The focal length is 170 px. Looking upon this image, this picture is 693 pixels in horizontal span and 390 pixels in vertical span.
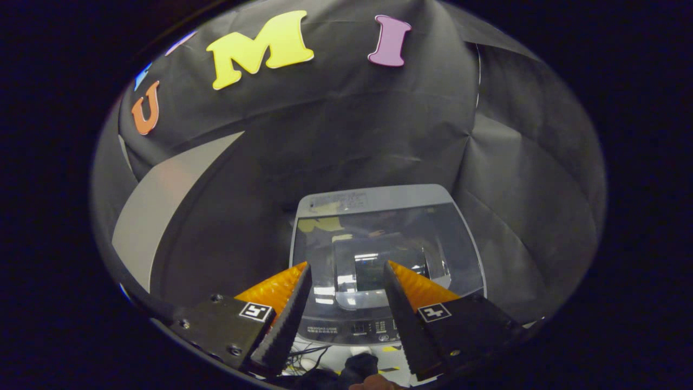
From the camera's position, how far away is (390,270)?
0.130 meters

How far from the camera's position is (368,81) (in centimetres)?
42.6

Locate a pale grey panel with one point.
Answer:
(162, 216)

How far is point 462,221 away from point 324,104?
20.68 inches

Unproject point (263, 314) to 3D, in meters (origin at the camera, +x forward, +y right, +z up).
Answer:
(0.056, -0.043, -0.066)

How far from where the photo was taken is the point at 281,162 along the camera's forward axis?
615mm

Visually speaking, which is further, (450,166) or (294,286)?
(450,166)

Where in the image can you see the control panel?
(357, 327)

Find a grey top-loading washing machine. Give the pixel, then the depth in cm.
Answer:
(378,197), 36.7 cm

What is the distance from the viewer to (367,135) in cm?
57.3

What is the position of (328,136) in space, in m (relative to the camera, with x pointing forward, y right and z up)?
(0.563, -0.077, 0.235)

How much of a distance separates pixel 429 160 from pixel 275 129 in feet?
1.924

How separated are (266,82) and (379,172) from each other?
577 millimetres

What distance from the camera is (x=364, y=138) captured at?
0.583 meters

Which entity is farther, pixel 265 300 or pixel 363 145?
pixel 363 145

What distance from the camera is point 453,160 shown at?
2.010 feet

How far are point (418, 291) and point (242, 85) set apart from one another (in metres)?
0.641

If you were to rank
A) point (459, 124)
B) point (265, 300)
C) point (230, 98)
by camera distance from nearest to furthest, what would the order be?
point (265, 300)
point (230, 98)
point (459, 124)

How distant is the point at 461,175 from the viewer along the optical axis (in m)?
0.627

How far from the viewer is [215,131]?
421mm
